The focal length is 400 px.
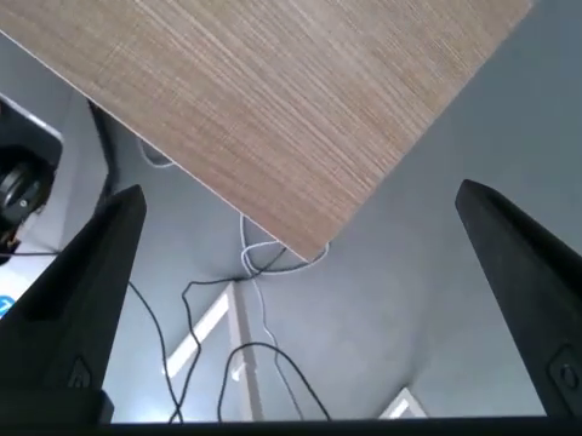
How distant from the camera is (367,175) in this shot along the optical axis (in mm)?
281

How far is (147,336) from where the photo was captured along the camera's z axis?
1.141 m

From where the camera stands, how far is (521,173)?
1.166 metres

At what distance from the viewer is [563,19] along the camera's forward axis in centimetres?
105.6

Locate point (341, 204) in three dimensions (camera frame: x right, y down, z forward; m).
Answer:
(0.035, -0.010, 0.283)

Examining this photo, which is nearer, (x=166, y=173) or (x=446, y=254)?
(x=166, y=173)

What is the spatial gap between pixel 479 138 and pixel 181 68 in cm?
105.5

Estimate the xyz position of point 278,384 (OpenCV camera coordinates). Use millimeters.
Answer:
(-42, 534, 1264)

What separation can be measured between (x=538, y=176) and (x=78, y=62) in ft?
4.182

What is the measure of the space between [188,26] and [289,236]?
15.1 centimetres

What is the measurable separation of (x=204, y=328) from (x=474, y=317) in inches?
33.54

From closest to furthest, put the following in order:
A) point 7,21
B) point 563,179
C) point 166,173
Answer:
point 7,21 → point 166,173 → point 563,179

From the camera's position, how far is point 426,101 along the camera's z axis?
0.898ft

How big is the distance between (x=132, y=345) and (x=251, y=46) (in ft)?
3.703

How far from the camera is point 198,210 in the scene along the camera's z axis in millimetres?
1029

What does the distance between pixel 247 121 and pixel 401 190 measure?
3.007ft

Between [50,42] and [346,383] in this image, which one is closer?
[50,42]

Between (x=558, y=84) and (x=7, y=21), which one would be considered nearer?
(x=7, y=21)

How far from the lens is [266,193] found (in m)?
0.269

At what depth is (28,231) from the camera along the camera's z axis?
0.748 m

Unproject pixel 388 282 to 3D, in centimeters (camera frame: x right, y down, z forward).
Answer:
(28.7, 19.1, 118.7)

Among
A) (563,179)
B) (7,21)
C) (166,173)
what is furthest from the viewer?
(563,179)

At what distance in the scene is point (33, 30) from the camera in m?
0.212
